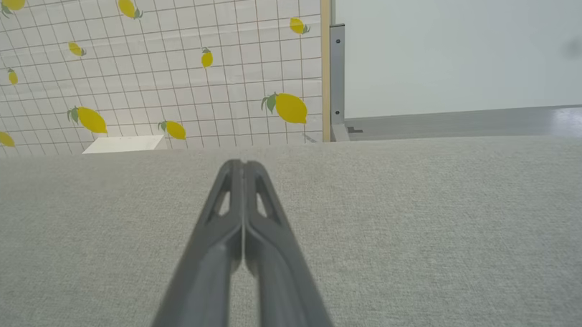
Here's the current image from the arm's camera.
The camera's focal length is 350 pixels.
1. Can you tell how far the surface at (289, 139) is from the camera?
roughly 99.1 centimetres
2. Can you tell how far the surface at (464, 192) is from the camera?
roughly 35.1 centimetres
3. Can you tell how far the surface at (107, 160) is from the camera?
roughly 44.6 centimetres
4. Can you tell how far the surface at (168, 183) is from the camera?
roughly 38.0 centimetres
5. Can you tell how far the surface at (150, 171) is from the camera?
roughly 40.9 centimetres
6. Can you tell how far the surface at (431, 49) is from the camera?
roughly 103.1 centimetres
